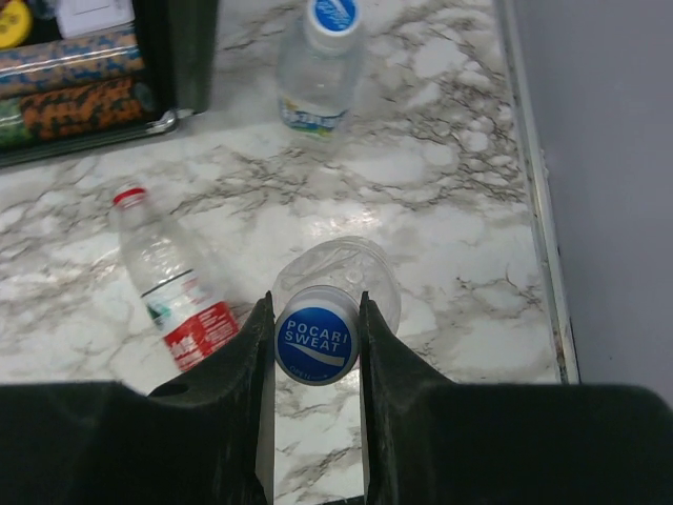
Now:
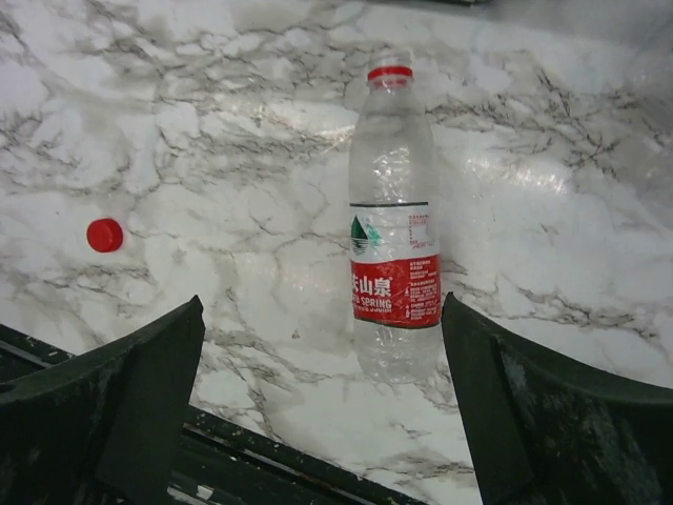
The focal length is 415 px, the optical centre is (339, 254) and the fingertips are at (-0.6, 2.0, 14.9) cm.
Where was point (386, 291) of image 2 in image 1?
[192, 345]
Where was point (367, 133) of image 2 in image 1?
[139, 242]
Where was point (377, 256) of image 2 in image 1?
[173, 323]
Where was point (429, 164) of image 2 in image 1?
[192, 244]
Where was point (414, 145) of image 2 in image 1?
[176, 236]
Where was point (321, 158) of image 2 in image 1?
[111, 276]
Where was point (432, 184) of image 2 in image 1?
[199, 256]
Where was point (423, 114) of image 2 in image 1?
[170, 213]
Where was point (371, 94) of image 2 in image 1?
[122, 215]
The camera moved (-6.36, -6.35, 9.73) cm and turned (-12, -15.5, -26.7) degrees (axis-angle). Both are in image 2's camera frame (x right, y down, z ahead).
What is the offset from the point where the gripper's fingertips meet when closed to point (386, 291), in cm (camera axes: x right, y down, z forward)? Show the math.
In image 1: (192, 345)
Lens distortion: small
With the camera's turn undone = (192, 345) rotated by (12, 15.5, 26.7) degrees = (304, 211)
Disparity in x = 304 - 386 = -82 px
Pixels from centre = 304 - 339 = -35 px
Depth = (focal length * move right - pixels from centre * move ahead) / disparity = (415 * (-6.36) - (-35) * 9.73) / (-82) = (-2639.4 - (-340.55)) / (-82) = -2298.85 / (-82) = 28.0 cm
Right of the camera = (x - centre x) * depth / focal length = (386 - 339) * 28.0 / 415 = 3.2 cm
Down from the camera = (y - centre y) * depth / focal length = (291 - 254) * 28.0 / 415 = 2.5 cm
From the fingertips = (right, down, depth) - fingertips = (3.2, 2.5, 28.0) - (-0.6, 2.0, 14.9) = (3.8, 0.5, 13.1) cm
Would the fingertips close on that exact spot? no
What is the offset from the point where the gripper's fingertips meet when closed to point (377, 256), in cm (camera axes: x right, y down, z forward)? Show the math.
In image 1: (173, 323)
Lens distortion: small
With the camera's turn undone = (173, 323) rotated by (12, 15.5, 26.7) degrees = (297, 185)
Disparity in x = 297 - 377 = -80 px
Pixels from centre = 297 - 339 = -42 px
Depth = (focal length * move right - pixels from centre * move ahead) / disparity = (415 * (-6.36) - (-42) * 9.73) / (-80) = (-2639.4 - (-408.66)) / (-80) = -2230.74 / (-80) = 27.9 cm
Right of the camera = (x - centre x) * depth / focal length = (377 - 339) * 27.9 / 415 = 2.6 cm
Down from the camera = (y - centre y) * depth / focal length = (256 - 254) * 27.9 / 415 = 0.1 cm
From the fingertips = (right, down, depth) - fingertips = (2.6, 0.1, 27.9) - (-0.6, 2.0, 14.9) = (3.2, -1.9, 13.0) cm
Would the fingertips close on that exact spot? no
